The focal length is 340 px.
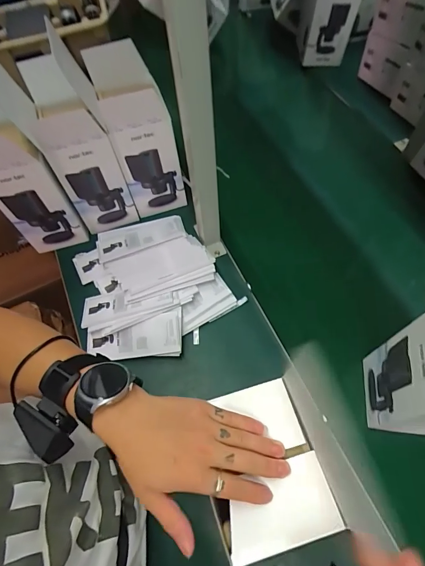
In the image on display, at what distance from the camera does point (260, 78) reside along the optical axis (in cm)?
113.5

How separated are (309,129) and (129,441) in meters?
1.20

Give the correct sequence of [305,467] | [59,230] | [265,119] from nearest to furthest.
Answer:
[305,467]
[59,230]
[265,119]

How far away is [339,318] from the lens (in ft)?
3.56

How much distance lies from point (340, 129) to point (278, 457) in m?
1.08

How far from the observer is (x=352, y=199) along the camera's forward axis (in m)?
1.19

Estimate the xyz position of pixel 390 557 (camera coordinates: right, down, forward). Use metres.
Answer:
(0.123, 0.190, 0.239)

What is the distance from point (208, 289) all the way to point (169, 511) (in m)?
0.42

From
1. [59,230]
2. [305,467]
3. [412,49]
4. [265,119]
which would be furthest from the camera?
[265,119]

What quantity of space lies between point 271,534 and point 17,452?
0.25 meters

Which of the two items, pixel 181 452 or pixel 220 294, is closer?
pixel 181 452

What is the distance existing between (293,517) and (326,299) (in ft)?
2.63

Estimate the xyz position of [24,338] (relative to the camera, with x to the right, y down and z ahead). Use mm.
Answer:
(-202, 60, 370)

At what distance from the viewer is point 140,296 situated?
0.66 meters

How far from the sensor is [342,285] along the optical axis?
40.34 inches

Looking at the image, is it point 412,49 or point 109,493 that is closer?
point 109,493

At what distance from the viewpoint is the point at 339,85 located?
1.01 m

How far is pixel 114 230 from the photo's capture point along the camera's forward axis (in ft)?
2.52

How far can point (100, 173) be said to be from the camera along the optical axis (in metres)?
0.65

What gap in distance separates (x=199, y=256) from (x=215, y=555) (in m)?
0.50

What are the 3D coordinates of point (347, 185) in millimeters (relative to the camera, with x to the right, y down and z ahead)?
(466, -336, 1191)

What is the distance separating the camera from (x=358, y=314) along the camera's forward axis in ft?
3.46

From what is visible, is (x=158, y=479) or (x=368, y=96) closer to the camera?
(x=158, y=479)
